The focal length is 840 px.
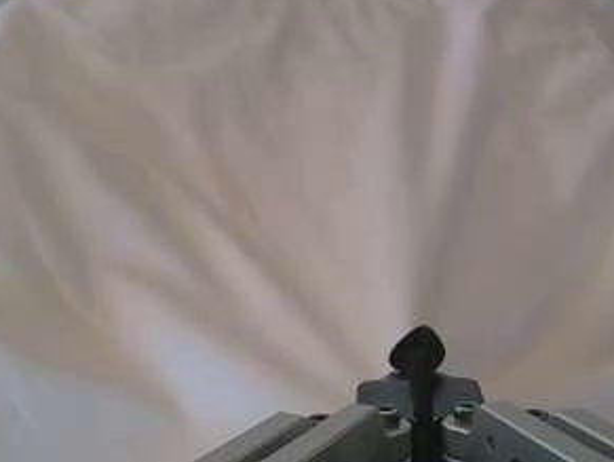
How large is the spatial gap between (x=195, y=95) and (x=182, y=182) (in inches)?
3.49

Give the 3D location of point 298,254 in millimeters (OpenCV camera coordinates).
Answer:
(-3, 10, 361)

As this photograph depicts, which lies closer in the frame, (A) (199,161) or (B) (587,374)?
(B) (587,374)

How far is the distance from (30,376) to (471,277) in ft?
0.732

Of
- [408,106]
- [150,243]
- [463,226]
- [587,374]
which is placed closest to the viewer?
[150,243]

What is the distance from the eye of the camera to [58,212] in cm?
28.6

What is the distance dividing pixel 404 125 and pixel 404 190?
0.091 metres

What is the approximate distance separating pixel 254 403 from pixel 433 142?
0.297 meters

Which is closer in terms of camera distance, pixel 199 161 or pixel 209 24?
pixel 199 161

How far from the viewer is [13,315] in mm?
240

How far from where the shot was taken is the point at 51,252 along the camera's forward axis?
270 mm

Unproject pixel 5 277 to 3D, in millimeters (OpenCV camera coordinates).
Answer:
(-87, 13, 249)

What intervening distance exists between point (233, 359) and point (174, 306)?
0.028 metres

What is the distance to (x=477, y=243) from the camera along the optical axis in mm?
426

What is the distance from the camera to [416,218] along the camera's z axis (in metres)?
0.429

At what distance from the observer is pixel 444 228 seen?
42.9cm

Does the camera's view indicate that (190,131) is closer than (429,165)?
Yes

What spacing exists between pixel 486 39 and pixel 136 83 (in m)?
0.451

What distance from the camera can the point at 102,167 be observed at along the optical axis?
332 mm

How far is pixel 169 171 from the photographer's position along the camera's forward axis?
0.362 m

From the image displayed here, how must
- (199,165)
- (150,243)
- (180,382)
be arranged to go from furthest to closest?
(199,165) > (150,243) > (180,382)

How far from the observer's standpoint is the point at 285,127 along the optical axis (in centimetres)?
46.7

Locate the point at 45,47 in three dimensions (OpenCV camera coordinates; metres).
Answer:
(-0.125, -0.088, 0.404)
